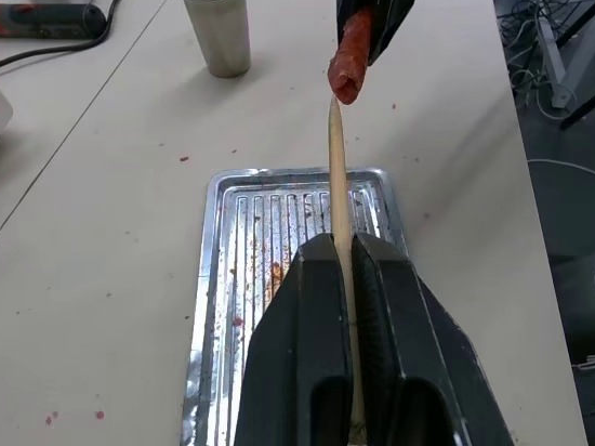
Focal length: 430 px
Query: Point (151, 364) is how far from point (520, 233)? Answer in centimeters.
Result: ~25.9 centimeters
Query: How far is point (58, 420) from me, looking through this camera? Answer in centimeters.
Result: ~23.6 centimeters
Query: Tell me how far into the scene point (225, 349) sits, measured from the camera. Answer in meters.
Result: ~0.245 meters
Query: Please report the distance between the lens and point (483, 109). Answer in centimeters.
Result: ~37.3 centimeters
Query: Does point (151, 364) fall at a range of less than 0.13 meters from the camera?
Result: No
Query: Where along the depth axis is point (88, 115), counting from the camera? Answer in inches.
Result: ~16.5 inches
